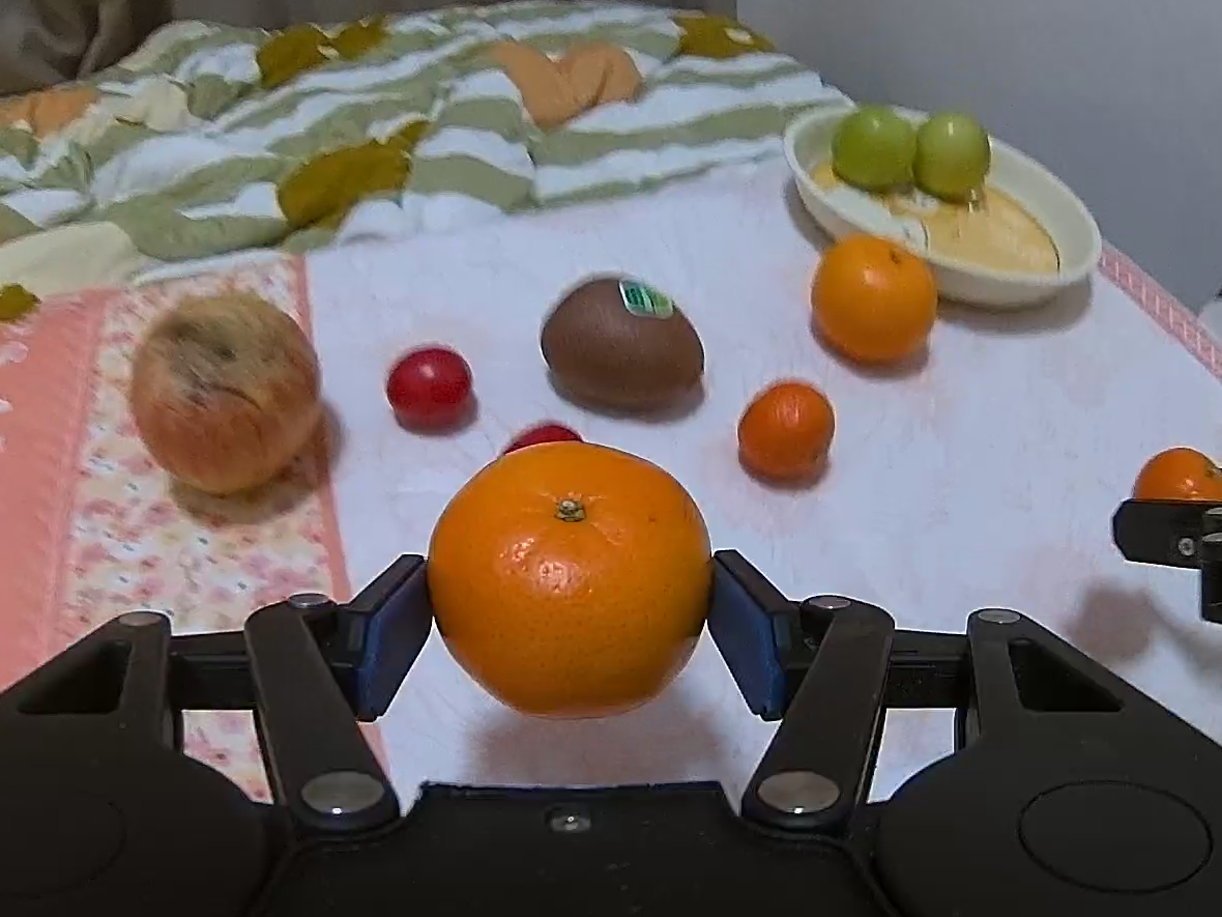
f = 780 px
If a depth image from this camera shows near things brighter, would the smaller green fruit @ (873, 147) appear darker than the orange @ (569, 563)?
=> Yes.
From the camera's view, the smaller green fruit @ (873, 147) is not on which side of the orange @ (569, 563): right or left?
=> Left.
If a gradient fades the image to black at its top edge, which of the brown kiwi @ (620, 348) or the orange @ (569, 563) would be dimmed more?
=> The brown kiwi.
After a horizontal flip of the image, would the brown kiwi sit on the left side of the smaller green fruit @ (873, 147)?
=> No.
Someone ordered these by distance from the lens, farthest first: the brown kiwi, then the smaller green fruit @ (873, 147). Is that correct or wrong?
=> Wrong.
